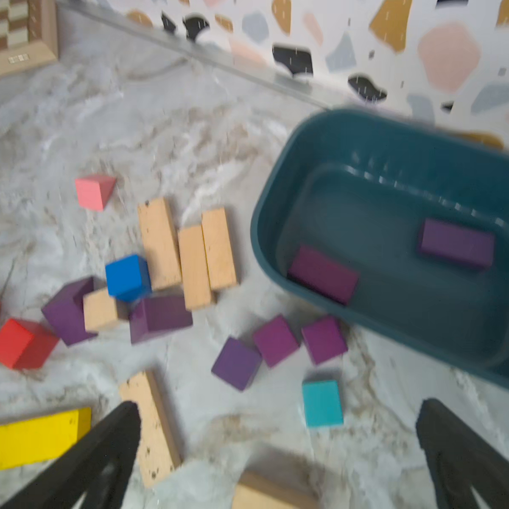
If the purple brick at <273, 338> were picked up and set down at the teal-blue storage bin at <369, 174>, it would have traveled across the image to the right.
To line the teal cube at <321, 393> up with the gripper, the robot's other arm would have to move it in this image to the left.
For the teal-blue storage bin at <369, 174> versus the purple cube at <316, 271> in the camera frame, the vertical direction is up.
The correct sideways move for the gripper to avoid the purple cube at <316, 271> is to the left.
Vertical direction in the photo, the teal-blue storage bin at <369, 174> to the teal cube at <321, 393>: down.
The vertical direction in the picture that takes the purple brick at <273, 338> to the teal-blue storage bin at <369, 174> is up.
